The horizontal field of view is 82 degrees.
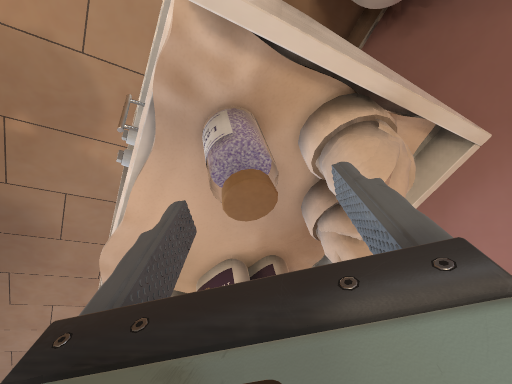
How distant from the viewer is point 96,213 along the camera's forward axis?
1.323 meters

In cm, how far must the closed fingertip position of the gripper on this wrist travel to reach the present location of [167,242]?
6.5

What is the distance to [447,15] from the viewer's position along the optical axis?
2.346 ft

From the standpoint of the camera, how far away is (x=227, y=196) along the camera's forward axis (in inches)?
9.81

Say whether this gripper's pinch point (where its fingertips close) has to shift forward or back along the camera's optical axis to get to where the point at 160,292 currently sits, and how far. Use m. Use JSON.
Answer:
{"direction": "back", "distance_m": 0.060}

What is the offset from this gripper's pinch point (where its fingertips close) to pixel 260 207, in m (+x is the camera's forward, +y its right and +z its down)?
(0.081, 0.001, 0.009)

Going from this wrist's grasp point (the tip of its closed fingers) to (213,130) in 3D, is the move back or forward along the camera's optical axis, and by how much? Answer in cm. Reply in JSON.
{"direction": "forward", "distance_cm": 11.5}

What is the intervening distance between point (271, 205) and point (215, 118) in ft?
0.384

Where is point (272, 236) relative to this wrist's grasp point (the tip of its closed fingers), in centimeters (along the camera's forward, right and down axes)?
(31.3, 2.5, 7.1)

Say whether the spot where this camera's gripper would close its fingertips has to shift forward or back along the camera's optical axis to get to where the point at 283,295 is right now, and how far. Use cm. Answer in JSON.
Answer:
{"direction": "back", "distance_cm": 11.8}

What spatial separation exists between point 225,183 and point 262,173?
0.034 metres

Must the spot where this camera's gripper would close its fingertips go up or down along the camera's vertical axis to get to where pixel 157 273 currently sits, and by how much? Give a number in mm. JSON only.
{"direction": "down", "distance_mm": 31}

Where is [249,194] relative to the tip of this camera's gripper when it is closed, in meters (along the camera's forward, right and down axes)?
(0.067, -0.009, -0.003)

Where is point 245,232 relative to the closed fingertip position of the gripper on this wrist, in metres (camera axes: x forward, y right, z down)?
(0.292, -0.020, 0.061)

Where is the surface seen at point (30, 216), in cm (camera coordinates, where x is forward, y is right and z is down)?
(125.9, -97.2, 10.6)

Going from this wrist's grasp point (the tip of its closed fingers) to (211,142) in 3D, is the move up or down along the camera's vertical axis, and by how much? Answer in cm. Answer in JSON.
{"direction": "up", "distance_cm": 5.4}

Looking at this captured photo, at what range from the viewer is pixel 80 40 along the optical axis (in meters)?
0.878

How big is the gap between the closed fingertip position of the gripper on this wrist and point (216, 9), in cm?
15.0

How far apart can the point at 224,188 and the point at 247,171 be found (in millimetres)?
25

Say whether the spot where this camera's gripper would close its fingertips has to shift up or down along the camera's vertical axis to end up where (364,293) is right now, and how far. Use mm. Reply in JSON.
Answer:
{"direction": "down", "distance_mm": 17}
